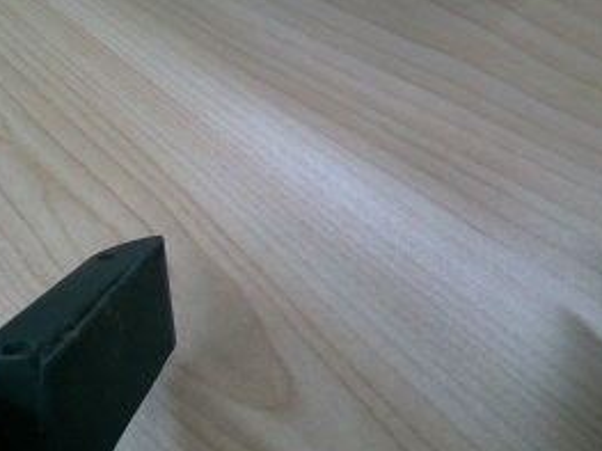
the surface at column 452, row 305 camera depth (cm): 8
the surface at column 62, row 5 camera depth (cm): 14
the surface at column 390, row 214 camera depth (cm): 10
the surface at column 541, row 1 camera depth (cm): 12
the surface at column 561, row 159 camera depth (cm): 10
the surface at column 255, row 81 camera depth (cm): 12
